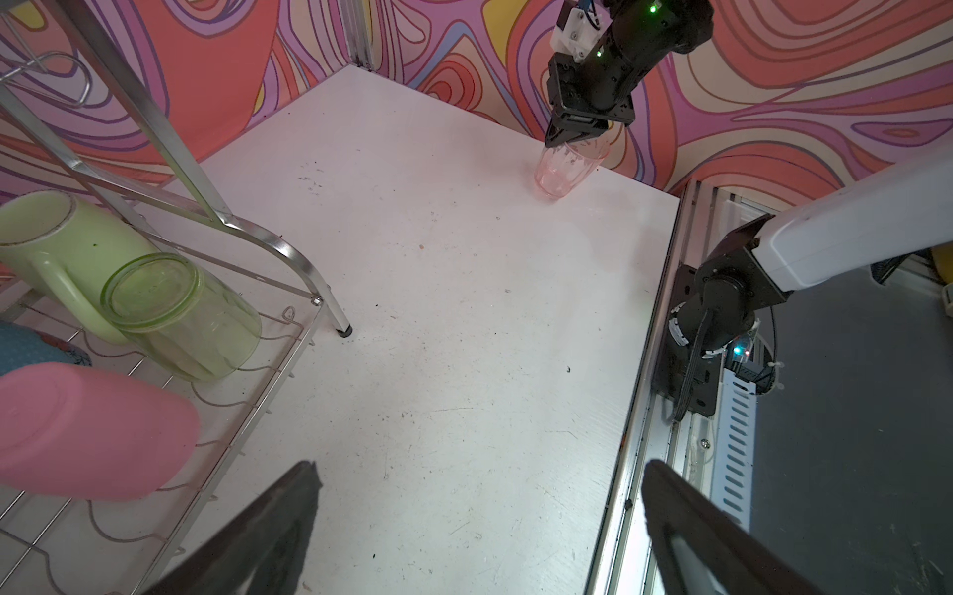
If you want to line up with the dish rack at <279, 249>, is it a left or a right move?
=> Left.
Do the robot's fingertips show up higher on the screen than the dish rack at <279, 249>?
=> No.
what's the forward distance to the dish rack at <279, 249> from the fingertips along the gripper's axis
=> About 21 cm.
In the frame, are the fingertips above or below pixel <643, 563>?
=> Above.
